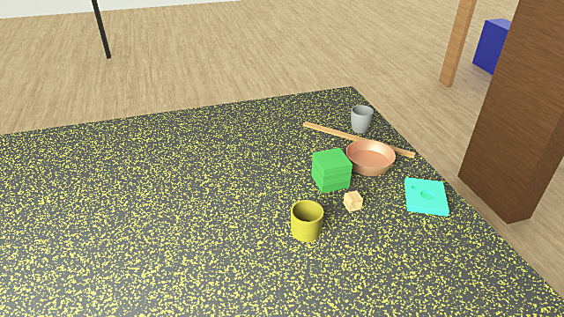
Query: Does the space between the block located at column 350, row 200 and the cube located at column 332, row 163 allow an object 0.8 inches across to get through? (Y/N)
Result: Y
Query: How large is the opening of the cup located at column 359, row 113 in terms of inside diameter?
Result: approx. 1.7 inches
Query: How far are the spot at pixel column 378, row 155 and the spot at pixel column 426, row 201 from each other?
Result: approx. 6.1 inches
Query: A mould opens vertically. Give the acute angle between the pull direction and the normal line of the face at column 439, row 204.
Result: approx. 0°
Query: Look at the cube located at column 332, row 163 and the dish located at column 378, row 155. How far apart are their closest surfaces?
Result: approx. 0.8 inches
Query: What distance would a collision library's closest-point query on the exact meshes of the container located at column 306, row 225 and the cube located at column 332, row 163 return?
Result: approx. 2.9 inches
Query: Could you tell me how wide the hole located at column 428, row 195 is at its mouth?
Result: approx. 1.0 inches
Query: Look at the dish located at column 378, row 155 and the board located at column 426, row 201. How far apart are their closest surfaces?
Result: approx. 1.4 inches
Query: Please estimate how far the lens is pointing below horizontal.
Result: approx. 37°
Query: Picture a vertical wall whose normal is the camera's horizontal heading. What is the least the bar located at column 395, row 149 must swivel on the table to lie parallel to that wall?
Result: approx. 29°
